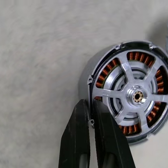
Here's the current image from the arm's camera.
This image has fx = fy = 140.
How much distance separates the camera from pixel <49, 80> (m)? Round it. about 0.12 m
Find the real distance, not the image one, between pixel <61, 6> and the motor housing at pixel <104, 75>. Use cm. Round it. about 7 cm
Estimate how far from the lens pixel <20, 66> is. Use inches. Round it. about 4 in
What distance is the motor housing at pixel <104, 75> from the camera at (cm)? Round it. about 11 cm
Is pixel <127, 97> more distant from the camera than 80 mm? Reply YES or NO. YES
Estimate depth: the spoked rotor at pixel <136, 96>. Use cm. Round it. about 11 cm
